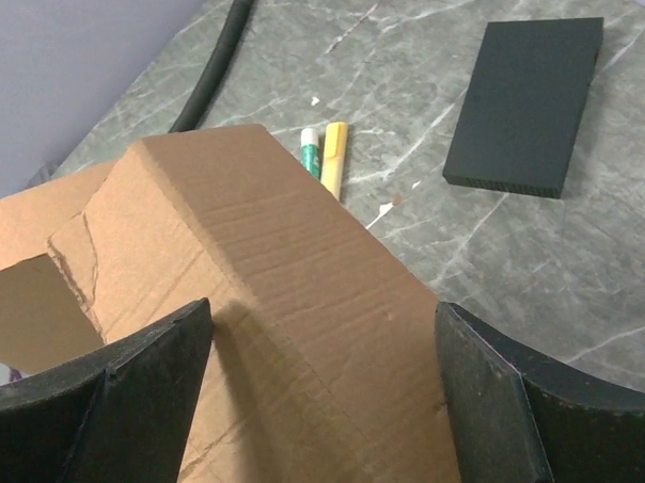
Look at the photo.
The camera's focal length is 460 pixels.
With the cardboard at 208,220 as the goal, is the required motion of the yellow marker at 334,142 to the left or to the right in the image?

left

The yellow marker at 334,142 stays put; to reach it, must the cardboard at 208,220 move farther from the camera or closer to it?

farther

The cardboard at 208,220 doesn't move. Which direction in the frame, up or down, does the yellow marker at 334,142 have to travel to reach it?

down

